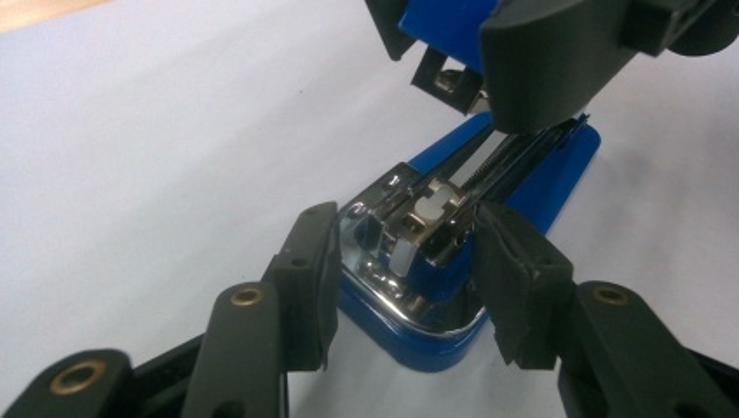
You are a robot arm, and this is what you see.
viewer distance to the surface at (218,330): 5.9 centimetres
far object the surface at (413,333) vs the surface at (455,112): the surface at (455,112)
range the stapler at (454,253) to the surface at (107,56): 20.1 centimetres
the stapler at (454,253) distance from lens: 10.4 centimetres
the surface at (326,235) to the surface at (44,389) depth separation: 3.3 centimetres
